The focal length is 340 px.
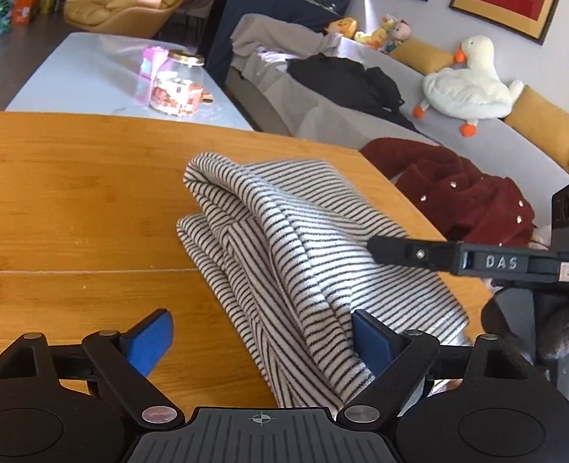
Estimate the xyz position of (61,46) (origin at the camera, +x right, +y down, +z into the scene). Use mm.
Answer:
(-813, -696, 943)

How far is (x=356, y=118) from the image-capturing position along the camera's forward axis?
1.251m

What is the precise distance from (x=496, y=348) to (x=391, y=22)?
8.006ft

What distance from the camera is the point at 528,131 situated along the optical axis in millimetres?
1202

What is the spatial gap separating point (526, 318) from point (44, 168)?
15.87 inches

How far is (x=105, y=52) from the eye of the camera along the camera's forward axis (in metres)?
1.006

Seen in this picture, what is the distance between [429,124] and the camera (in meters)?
1.523

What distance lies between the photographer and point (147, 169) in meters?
0.308

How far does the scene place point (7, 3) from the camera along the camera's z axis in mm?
1719

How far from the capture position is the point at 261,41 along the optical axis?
2011 mm

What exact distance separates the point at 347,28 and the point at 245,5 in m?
0.768

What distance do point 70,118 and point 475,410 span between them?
0.434 m

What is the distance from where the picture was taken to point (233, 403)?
16.8cm

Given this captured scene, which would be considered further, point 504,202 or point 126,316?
point 504,202

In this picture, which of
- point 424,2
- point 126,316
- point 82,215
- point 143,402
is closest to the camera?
point 143,402

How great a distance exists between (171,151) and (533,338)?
374 millimetres

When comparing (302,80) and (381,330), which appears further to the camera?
(302,80)

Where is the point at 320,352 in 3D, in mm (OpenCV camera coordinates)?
(15, 49, 134)

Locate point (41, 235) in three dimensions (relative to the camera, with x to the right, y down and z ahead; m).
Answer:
(-0.169, 0.003, 0.197)

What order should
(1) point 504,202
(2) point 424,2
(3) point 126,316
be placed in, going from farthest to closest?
1. (2) point 424,2
2. (1) point 504,202
3. (3) point 126,316

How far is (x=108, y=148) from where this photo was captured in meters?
0.313

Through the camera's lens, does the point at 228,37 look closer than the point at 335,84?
No

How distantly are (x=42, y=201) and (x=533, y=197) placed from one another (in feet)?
4.921
